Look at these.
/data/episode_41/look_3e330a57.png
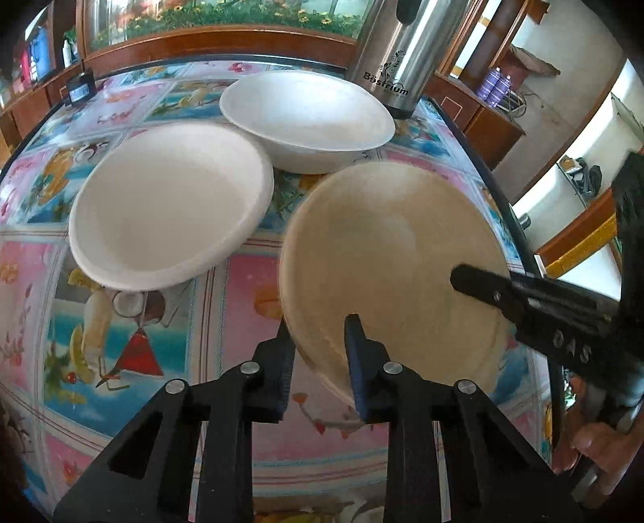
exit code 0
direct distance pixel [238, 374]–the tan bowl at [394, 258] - 4.8 inches.
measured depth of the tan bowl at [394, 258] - 6.2 inches.
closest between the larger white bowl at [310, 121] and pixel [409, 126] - The larger white bowl at [310, 121].
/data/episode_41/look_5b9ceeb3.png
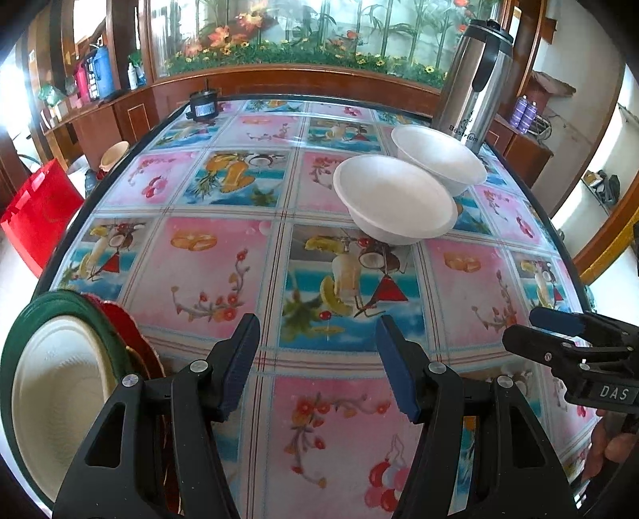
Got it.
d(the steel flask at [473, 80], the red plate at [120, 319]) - 21.9 inches.
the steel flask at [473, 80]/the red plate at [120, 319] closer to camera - The red plate.
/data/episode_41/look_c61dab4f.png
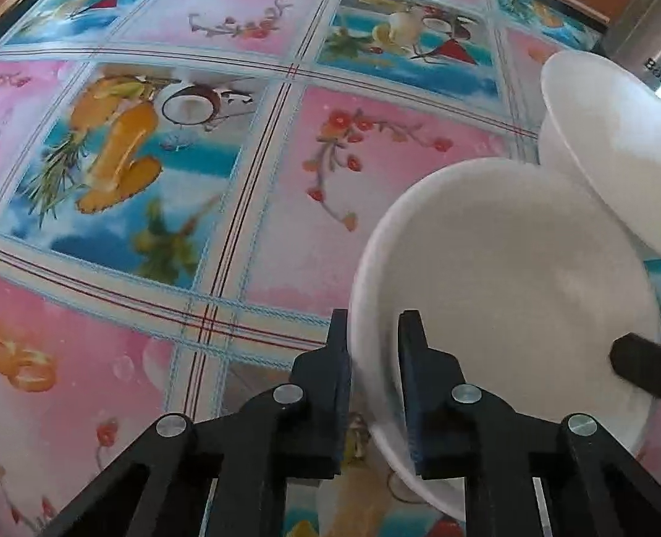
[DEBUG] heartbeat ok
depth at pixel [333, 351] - 3.8 inches.
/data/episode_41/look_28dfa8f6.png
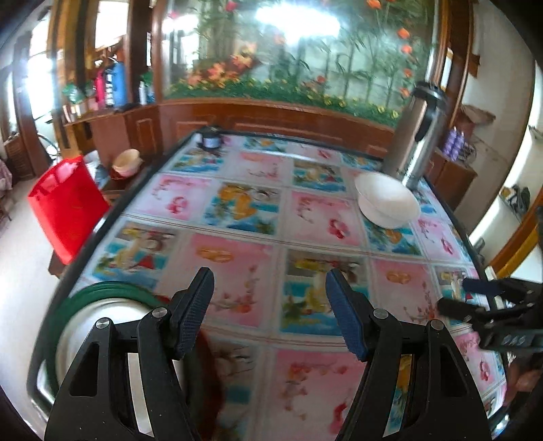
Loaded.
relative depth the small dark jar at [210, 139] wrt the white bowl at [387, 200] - 3.2 inches.
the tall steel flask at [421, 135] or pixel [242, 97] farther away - Pixel [242, 97].
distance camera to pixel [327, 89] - 41.4 inches.
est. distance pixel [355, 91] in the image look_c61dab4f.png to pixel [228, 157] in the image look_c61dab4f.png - 3.3 inches.
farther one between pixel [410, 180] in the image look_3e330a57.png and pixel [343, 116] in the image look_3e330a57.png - Pixel [343, 116] in the image look_3e330a57.png.
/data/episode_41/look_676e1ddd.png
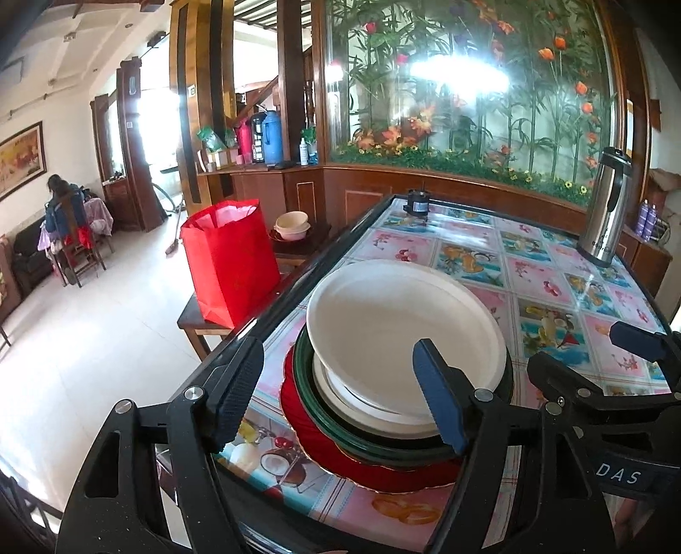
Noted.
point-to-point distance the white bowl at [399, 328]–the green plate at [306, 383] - 3.4 inches.
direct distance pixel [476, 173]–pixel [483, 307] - 50.8 inches.
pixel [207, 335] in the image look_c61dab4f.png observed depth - 5.6 inches.
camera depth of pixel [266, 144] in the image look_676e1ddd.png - 59.3 inches.
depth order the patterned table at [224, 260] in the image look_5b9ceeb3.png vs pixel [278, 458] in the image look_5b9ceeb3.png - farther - The patterned table at [224, 260] in the image look_5b9ceeb3.png.
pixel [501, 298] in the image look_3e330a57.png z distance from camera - 4.3 inches.
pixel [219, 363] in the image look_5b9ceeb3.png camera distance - 3.1 inches.
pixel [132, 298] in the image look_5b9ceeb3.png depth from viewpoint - 7.2 inches.
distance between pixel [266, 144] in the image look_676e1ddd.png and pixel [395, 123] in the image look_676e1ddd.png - 32.4 inches.
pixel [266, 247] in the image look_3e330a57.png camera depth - 6.4 inches.
